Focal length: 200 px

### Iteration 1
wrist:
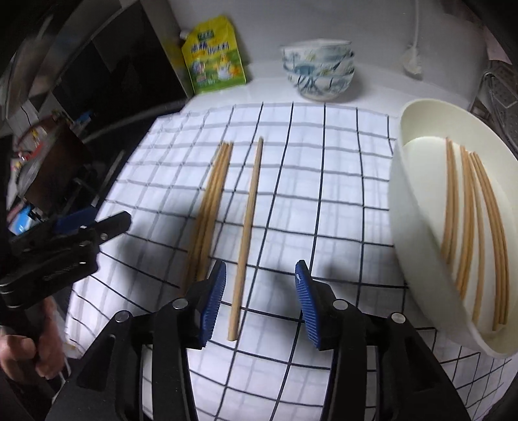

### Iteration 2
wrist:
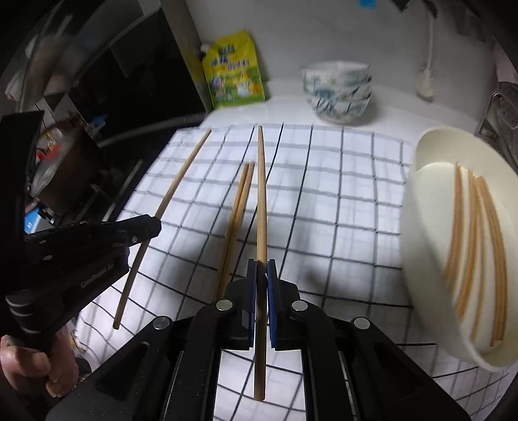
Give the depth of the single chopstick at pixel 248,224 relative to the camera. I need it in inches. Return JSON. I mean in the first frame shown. {"estimate_in": 7.8}
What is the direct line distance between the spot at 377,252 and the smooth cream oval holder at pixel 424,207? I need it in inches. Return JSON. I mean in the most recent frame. {"estimate_in": 3.1}
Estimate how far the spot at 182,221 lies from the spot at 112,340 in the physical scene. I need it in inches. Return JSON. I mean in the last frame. {"estimate_in": 7.9}
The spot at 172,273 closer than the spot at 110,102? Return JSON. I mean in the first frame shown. {"estimate": true}
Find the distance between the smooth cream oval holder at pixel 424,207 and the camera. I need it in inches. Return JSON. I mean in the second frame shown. {"estimate_in": 6.5}
